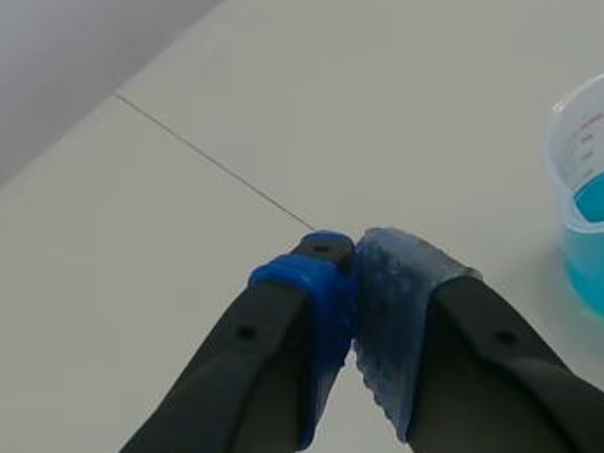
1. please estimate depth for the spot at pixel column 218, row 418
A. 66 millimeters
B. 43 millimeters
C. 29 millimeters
A.
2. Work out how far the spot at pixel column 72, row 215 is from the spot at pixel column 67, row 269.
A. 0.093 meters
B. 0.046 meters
B.
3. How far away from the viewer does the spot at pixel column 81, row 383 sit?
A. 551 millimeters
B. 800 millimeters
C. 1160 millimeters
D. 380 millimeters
D.
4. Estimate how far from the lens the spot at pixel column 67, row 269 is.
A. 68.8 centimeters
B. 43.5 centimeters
B.
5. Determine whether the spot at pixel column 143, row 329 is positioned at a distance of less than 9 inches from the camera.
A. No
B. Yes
A.
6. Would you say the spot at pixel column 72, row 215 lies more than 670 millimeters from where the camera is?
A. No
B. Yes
A.
